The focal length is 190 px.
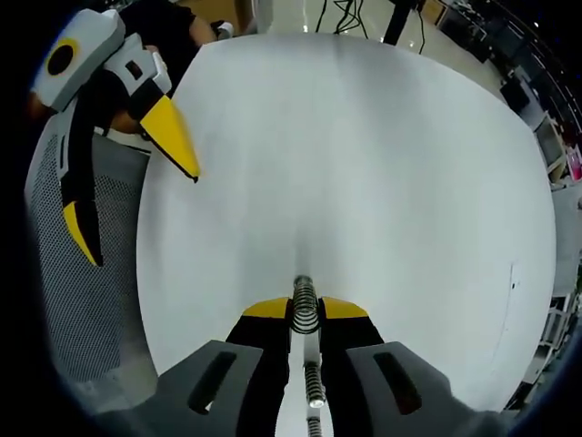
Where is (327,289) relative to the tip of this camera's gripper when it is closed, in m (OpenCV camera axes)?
(0.022, 0.001, 0.035)

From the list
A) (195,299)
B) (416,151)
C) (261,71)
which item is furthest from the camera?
(261,71)

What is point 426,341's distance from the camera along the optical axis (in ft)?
0.49

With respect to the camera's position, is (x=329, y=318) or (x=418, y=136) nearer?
(x=329, y=318)

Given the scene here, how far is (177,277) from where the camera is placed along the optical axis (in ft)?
0.52

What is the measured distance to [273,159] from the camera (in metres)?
0.18

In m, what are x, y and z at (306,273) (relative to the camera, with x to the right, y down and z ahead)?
(0.007, 0.049, 0.163)

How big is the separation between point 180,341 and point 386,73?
45.1 centimetres

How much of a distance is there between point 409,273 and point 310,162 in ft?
0.49

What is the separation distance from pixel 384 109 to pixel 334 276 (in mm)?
206

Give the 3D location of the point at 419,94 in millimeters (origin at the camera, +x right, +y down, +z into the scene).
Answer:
(189, -192, 211)

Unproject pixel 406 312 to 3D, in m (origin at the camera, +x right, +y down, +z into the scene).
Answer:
(0.110, 0.097, 0.156)

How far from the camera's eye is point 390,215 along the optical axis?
17.4 centimetres

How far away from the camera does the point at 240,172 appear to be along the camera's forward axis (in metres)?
0.18

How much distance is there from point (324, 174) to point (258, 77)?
0.17m

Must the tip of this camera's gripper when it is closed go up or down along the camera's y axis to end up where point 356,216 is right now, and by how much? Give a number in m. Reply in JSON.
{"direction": "up", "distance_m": 0.063}

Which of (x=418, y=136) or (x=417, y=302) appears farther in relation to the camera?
(x=418, y=136)

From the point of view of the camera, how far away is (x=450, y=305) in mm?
156

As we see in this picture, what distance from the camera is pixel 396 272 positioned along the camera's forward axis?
0.538ft

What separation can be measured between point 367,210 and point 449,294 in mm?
146

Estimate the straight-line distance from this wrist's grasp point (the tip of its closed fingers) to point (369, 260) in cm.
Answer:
7.7

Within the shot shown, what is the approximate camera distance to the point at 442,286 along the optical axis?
0.528 feet

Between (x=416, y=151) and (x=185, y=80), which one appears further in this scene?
(x=185, y=80)

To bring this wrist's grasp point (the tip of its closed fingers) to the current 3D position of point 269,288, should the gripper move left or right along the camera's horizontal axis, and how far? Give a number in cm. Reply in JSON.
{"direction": "left", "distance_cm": 2.9}

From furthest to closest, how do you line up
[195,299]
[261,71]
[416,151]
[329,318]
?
[261,71] > [416,151] > [195,299] > [329,318]

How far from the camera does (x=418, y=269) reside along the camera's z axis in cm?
16.5

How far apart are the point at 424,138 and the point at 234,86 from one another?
25.7 cm
